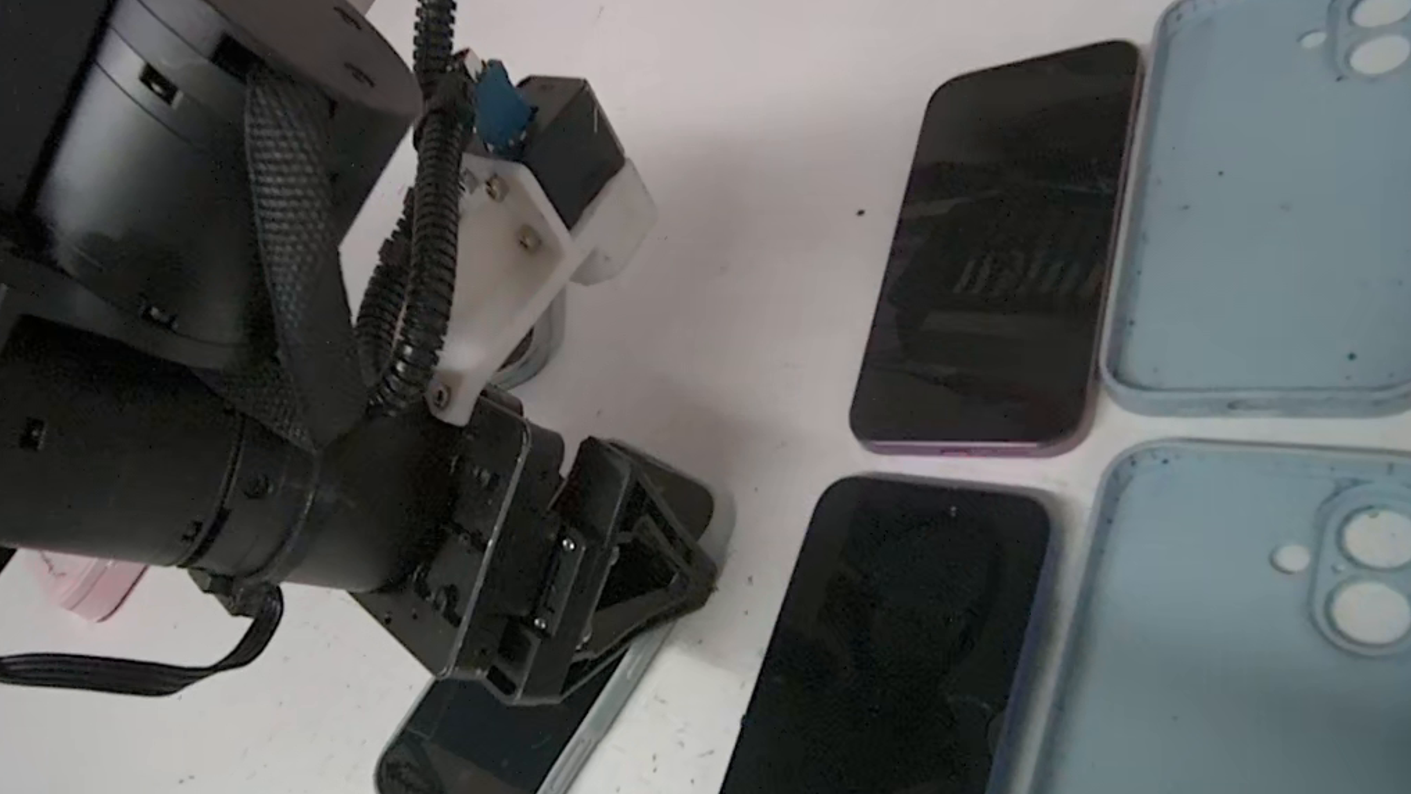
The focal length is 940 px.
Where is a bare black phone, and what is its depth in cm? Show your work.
Position in the image: (981, 340)
Endpoints: (895, 231), (1110, 261)
Span in the image = sqrt((1110 - 895)**2 + (261 - 231)**2) = 217 px
True span ~ 7.1 cm
Distance from the camera = focal length * true span / span in the image = 940 * 7.1 / 217 = 30.8 cm
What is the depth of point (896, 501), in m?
0.279
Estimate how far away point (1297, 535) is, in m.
0.225
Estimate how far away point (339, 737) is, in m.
0.374
